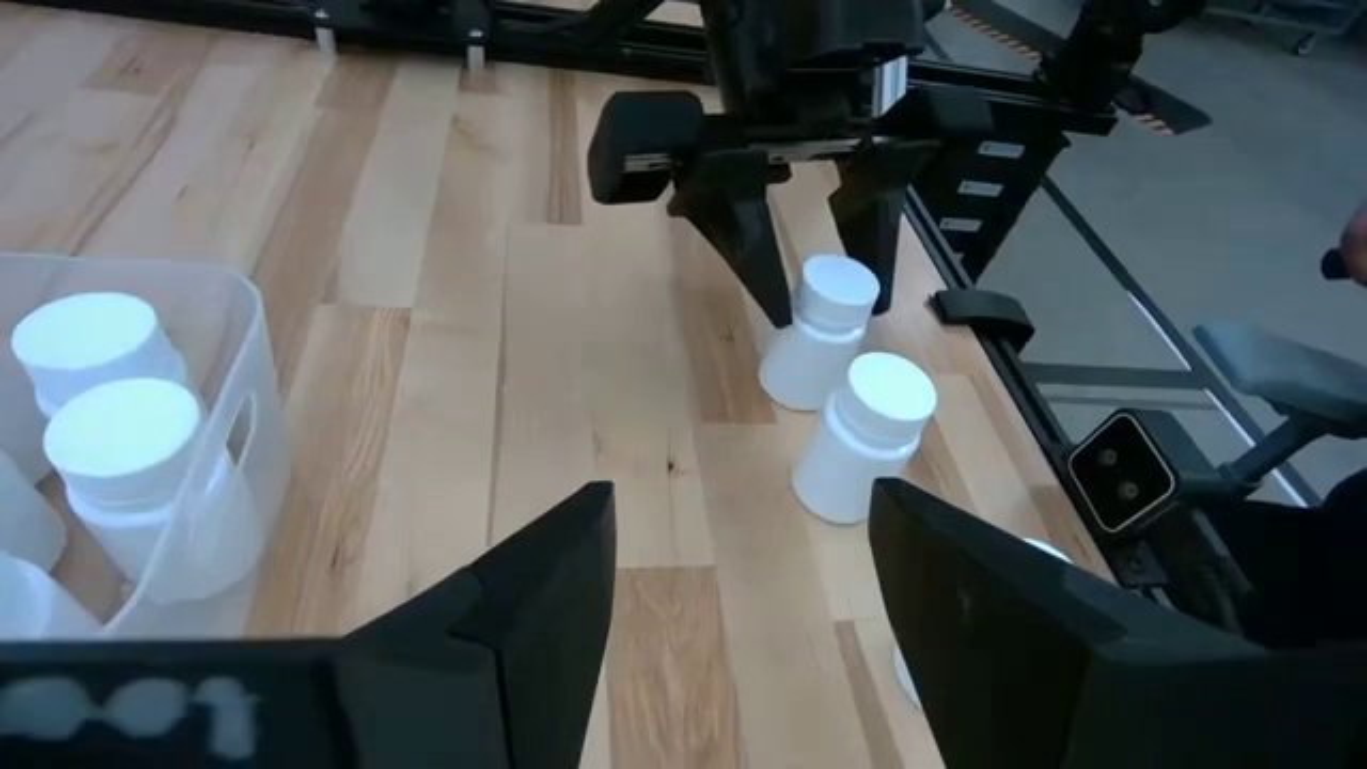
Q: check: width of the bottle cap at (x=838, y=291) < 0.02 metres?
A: no
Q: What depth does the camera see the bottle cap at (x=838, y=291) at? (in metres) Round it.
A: 0.30 metres
